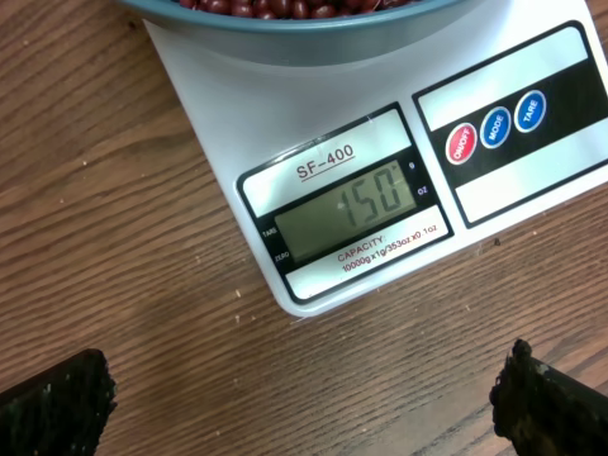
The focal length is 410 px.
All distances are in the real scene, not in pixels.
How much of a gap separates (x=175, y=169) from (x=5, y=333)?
10.5 centimetres

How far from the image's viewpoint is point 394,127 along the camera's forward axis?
0.507ft

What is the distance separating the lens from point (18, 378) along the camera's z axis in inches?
7.17

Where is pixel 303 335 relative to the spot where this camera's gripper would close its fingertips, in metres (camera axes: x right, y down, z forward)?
(-0.002, 0.012, 0.082)

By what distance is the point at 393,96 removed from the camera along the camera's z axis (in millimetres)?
153

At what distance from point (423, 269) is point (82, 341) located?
0.151 meters

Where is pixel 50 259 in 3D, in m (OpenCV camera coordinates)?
(-0.111, 0.014, 0.181)

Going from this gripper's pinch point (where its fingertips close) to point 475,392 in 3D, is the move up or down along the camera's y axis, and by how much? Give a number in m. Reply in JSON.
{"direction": "down", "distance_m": 0.036}

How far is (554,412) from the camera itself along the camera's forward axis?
7.7cm

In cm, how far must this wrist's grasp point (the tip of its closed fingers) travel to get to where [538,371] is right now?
4.9

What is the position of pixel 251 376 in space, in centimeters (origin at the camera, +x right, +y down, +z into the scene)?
(-2.3, 6.4, 17.8)

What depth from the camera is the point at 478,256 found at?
0.568ft

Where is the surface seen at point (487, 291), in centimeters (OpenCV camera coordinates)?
(7.8, 2.7, 17.3)

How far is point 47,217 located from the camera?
18.1 centimetres

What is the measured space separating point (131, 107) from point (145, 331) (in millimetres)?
97

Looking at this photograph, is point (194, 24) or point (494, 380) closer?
point (194, 24)

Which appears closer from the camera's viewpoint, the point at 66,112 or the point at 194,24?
the point at 194,24

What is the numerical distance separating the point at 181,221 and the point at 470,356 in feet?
0.449

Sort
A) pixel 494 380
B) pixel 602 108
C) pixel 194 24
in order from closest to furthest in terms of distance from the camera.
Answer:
pixel 194 24
pixel 602 108
pixel 494 380

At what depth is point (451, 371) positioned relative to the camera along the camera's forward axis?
0.572ft

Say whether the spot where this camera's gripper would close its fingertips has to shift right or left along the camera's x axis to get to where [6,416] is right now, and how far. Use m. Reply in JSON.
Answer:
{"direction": "left", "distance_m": 0.049}

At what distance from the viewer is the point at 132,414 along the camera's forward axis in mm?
180

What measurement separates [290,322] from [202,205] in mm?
63

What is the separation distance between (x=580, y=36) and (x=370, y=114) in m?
0.084

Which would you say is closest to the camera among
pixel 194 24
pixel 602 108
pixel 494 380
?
pixel 194 24

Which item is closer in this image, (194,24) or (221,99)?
(194,24)

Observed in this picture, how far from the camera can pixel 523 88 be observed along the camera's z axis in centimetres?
15.3
